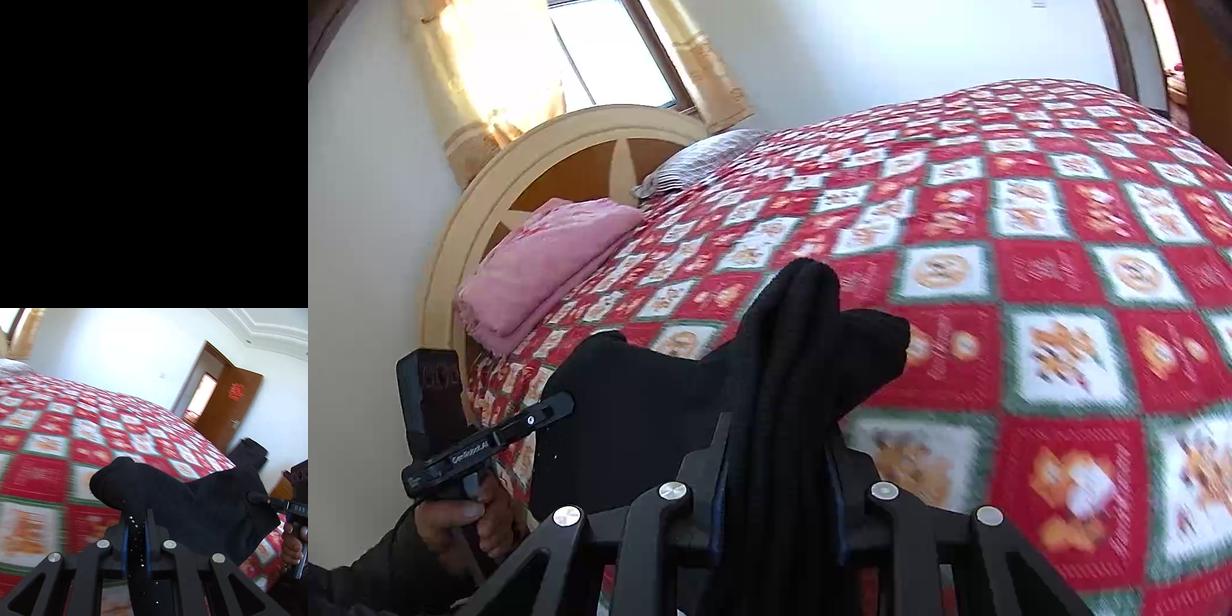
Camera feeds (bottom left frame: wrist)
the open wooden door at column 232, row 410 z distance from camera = 98.6 inches
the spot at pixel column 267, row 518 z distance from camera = 8.2 inches
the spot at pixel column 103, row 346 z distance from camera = 67.6 inches
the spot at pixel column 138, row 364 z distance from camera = 81.5 inches
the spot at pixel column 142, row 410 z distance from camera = 39.9 inches
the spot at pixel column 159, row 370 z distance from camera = 88.1 inches
